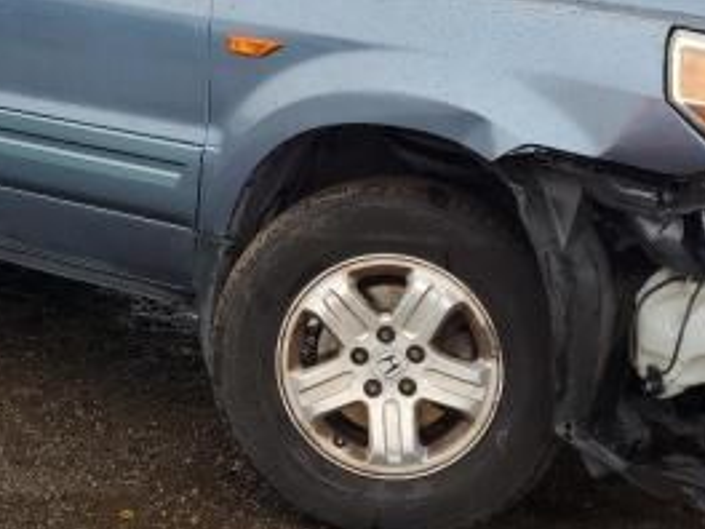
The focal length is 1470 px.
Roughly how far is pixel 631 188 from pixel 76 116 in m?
1.40

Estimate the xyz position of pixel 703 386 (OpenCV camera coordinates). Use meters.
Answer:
(0.73, 0.25, 3.12)

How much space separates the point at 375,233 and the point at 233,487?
0.81 meters

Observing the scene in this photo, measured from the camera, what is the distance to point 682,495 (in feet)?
10.1

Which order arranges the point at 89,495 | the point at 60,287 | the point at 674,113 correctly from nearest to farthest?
1. the point at 674,113
2. the point at 89,495
3. the point at 60,287

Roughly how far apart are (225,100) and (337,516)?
0.97m

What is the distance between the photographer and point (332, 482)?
330cm

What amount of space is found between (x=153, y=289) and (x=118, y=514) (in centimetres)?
58

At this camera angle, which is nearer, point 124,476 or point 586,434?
point 586,434

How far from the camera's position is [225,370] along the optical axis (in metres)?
3.36

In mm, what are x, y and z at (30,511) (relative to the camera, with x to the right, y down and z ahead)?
(-744, 570, 3390)

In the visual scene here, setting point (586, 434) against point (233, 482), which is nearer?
point (586, 434)

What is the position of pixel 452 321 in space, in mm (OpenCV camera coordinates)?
(218, 125, 3224)

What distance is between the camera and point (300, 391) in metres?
3.31

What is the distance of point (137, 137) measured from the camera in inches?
137

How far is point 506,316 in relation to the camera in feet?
10.2

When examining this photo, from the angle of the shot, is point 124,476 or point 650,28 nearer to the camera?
point 650,28

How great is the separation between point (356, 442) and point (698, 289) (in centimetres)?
85

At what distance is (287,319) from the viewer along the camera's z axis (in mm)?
3291

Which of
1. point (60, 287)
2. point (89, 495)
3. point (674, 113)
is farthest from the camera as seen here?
point (60, 287)

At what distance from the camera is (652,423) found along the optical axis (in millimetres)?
3152

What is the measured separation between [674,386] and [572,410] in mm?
213

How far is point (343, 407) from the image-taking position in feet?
10.9
